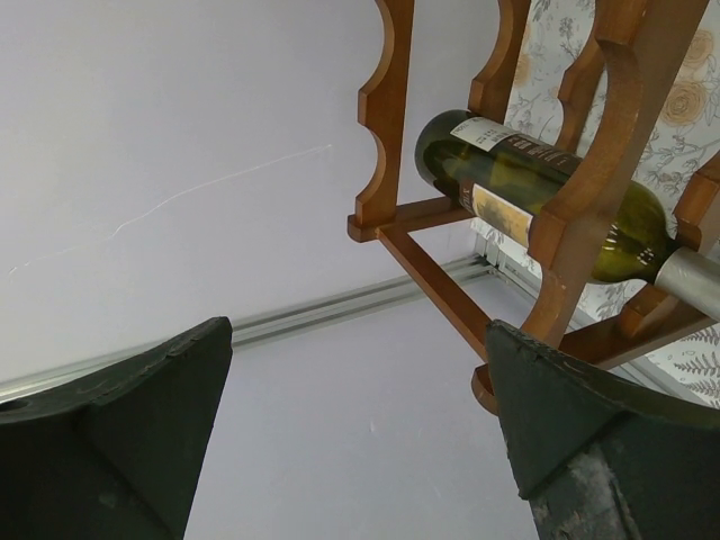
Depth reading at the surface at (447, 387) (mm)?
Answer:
Approximately 533 mm.
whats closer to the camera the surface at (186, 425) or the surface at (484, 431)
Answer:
The surface at (186, 425) is nearer.
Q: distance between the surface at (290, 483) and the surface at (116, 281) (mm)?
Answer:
290 mm or so.
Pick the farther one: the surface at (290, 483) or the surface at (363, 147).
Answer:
Probably the surface at (363, 147).
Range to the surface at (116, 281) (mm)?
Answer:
Its depth is about 486 mm.
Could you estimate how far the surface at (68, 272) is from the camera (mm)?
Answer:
The camera is 459 mm from the surface at (68, 272).
